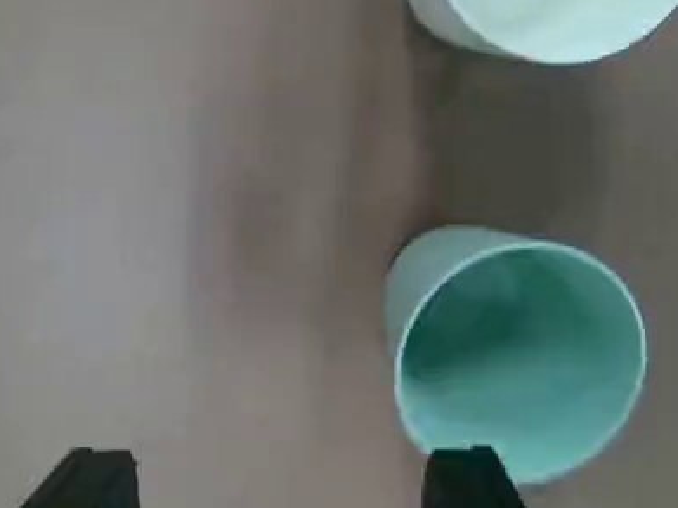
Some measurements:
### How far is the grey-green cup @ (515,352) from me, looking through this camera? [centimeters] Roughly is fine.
The camera is 26 cm from the grey-green cup @ (515,352).

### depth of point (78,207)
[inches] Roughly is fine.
10 in from the camera.

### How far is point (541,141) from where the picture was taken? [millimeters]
It's 266 mm away.

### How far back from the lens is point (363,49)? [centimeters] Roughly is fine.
I'd estimate 25 cm.

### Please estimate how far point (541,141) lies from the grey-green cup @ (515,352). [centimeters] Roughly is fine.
The distance is about 8 cm.

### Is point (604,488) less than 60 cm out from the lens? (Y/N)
Y

